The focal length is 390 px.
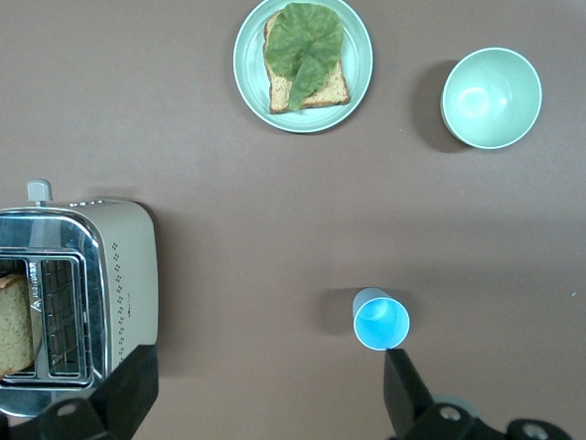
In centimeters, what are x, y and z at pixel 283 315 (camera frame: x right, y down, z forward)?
(-1.5, 15.3, 61.6)

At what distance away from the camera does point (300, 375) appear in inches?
24.72

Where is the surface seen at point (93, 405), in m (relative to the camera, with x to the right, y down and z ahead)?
(-0.060, 0.056, 0.114)

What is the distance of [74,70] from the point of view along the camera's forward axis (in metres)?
0.577

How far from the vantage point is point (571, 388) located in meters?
0.622

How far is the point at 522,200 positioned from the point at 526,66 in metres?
0.195

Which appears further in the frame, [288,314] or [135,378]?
[288,314]

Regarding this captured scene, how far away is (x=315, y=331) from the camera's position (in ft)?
2.030

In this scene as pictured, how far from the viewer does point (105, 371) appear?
0.449 meters

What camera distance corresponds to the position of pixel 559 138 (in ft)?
1.888

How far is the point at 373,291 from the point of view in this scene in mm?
593

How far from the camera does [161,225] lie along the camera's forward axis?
602 millimetres

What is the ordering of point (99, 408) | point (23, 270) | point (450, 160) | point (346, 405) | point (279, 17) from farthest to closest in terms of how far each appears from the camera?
point (346, 405) > point (450, 160) > point (279, 17) > point (23, 270) > point (99, 408)

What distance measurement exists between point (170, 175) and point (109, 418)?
0.512m

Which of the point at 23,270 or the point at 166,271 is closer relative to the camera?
the point at 23,270

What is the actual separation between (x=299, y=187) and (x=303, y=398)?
0.349 metres

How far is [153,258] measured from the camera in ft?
1.897

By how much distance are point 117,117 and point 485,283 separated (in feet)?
2.053

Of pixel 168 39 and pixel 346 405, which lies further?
pixel 346 405

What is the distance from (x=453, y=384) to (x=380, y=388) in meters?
0.119

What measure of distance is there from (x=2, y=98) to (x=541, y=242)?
858mm

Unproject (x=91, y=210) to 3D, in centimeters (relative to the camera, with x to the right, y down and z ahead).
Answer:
(-24.5, -1.2, 46.8)

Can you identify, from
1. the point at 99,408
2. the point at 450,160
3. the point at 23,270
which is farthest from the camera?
the point at 450,160
